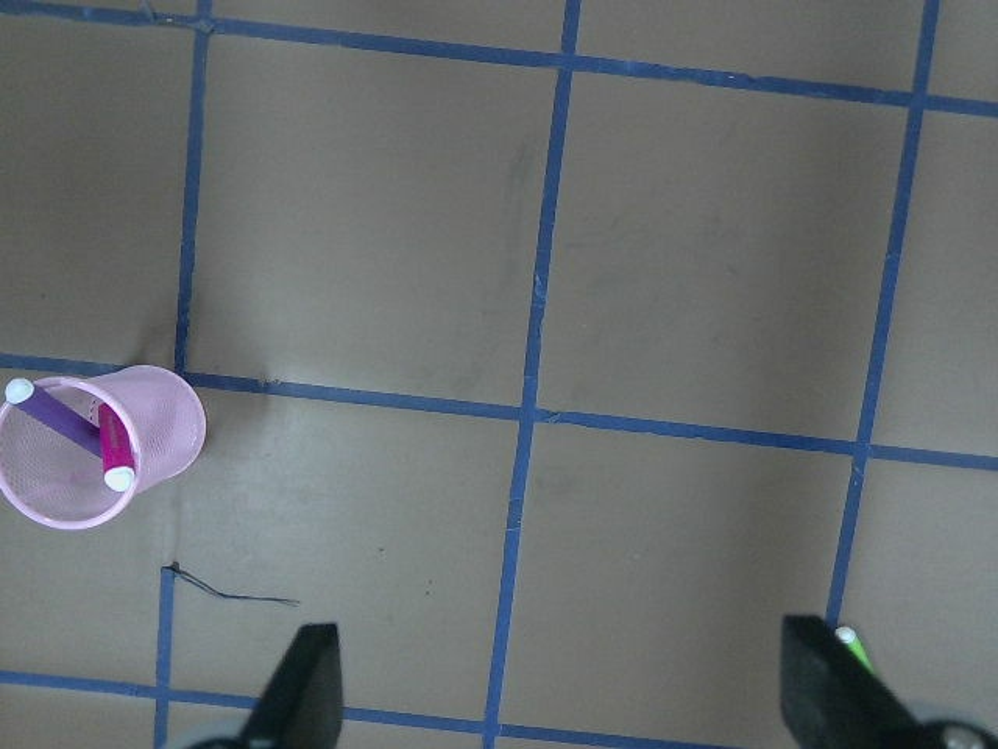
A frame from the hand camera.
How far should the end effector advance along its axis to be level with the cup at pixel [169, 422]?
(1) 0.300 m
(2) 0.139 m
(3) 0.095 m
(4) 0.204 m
1

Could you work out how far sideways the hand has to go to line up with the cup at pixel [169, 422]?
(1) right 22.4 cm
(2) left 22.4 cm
2

